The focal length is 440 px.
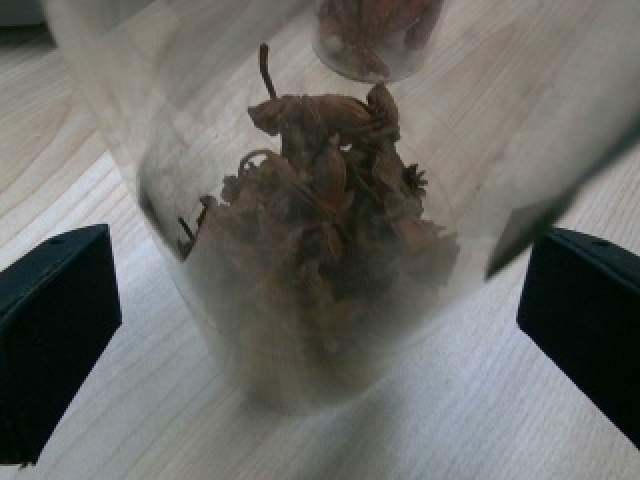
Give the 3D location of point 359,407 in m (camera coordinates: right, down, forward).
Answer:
(0.012, 0.054, 0.142)

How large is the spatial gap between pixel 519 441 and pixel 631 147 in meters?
0.148

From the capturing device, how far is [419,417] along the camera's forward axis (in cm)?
14.2

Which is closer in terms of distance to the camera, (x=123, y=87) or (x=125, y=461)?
(x=125, y=461)

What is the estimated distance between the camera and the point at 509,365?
0.153 metres

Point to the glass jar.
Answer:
(309,249)

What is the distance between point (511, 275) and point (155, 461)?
141 mm

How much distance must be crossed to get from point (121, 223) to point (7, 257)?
0.043 metres

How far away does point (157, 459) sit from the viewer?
5.03 inches

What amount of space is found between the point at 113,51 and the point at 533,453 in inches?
9.31

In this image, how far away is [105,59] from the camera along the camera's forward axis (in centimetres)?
20.0

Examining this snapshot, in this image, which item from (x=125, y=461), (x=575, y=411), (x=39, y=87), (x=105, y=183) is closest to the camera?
(x=125, y=461)

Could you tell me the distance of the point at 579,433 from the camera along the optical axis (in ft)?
0.475

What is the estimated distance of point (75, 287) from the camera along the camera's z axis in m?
0.071

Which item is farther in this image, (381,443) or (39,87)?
(39,87)

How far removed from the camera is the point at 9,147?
0.175 meters

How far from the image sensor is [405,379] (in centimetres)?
14.7

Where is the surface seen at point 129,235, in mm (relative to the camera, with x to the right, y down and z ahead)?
(-74, -2, 162)
